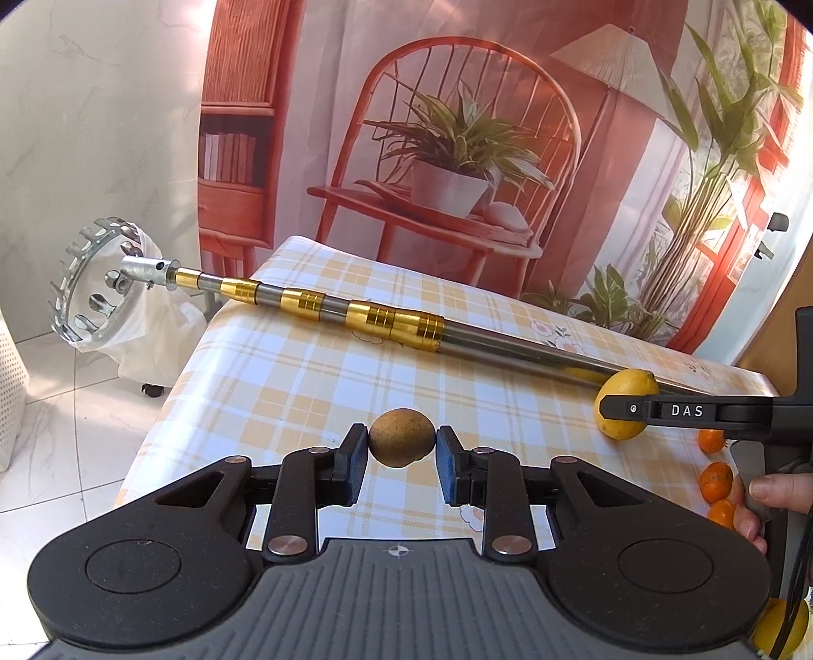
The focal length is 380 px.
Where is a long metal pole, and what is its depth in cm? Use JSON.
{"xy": [425, 331], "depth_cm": 30.7}
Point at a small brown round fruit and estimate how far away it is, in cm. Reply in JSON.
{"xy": [402, 436], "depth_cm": 13.2}
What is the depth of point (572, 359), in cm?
32.0
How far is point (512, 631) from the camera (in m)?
0.04
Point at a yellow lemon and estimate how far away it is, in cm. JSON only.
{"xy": [630, 381], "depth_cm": 26.3}
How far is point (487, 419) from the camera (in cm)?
27.7
